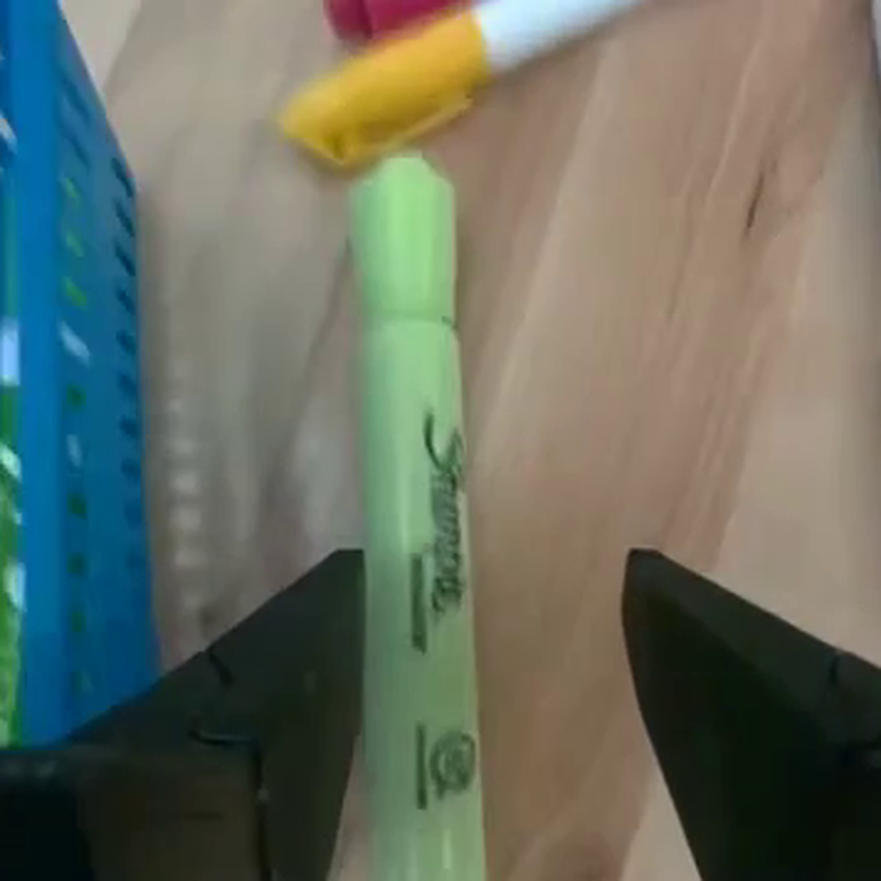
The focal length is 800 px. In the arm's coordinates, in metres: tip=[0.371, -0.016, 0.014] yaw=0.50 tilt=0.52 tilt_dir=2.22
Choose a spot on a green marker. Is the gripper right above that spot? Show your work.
Green marker: pixel (418, 687)
Where the gripper would land: (501, 590)
Offset right in the image ≈ -0.013 m
Offset up in the image ≈ -0.015 m
Image right, in the arm's axes = (cos(yaw), sin(yaw)) = (cos(0.50), sin(0.50)) = (0.878, 0.479)
Image up, in the arm's axes = (-sin(yaw), cos(yaw)) = (-0.479, 0.878)
Move = offset right × image right + offset up × image up = -0.013 × (0.878, 0.479) + (-0.015) × (-0.479, 0.878) = (-0.004, -0.019) m
Goal = tip + move = (0.371, -0.016) + (-0.004, -0.019) = (0.367, -0.035) m
Distance to move = √((-0.004)² + (-0.019)²) = 0.019 m
Lined up (within 0.02 m)? 0.019 < 0.02, so yes
